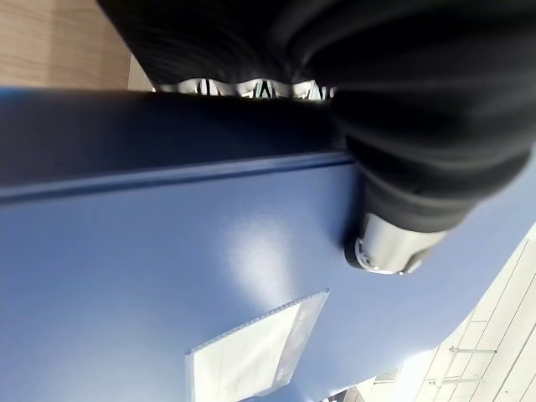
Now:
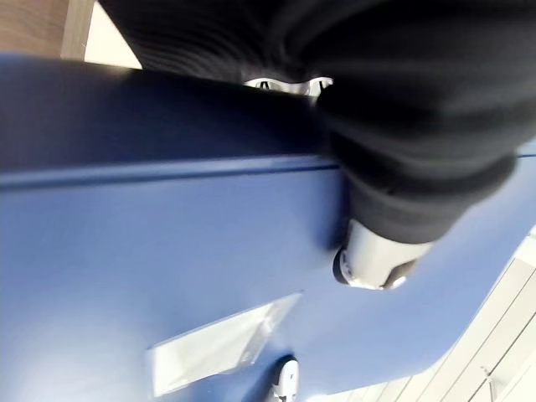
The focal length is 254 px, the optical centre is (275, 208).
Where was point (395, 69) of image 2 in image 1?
on the gripper
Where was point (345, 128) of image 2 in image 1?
on the gripper
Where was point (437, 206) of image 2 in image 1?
moved
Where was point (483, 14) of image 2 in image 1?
on the gripper
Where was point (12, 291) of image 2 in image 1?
out of view
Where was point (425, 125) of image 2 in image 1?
on the gripper
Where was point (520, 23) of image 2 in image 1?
on the gripper
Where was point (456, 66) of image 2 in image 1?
on the gripper
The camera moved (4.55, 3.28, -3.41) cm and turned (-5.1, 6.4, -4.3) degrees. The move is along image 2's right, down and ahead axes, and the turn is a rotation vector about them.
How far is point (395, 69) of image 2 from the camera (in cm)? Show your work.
Match in image 1: it moves with the camera, so can't triangulate
Depth by eye ≈ 4.9 cm
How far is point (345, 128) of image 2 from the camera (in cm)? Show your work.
Match in image 1: it moves with the camera, so can't triangulate
Depth by eye ≈ 6.5 cm
